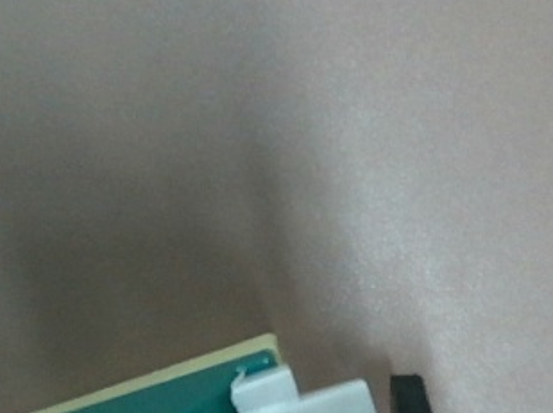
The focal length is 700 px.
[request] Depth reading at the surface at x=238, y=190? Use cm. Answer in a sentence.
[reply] The camera sees the surface at x=238, y=190 at a depth of 18 cm.
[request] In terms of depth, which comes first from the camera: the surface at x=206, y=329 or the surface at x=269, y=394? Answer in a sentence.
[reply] Comparing how far the surface at x=206, y=329 and the surface at x=269, y=394 are from the camera, the nearer is the surface at x=269, y=394.
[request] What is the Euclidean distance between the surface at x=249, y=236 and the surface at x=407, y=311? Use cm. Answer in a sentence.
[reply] Going straight from the surface at x=249, y=236 to the surface at x=407, y=311 covers 4 cm.
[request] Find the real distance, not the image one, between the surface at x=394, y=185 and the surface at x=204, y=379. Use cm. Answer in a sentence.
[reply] From the surface at x=394, y=185 to the surface at x=204, y=379 it is 7 cm.
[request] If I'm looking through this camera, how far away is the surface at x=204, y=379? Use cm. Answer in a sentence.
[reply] The camera is separated from the surface at x=204, y=379 by 15 cm.
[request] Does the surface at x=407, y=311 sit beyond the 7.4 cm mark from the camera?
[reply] yep
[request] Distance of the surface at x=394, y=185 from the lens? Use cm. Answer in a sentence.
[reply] The camera is separated from the surface at x=394, y=185 by 18 cm.
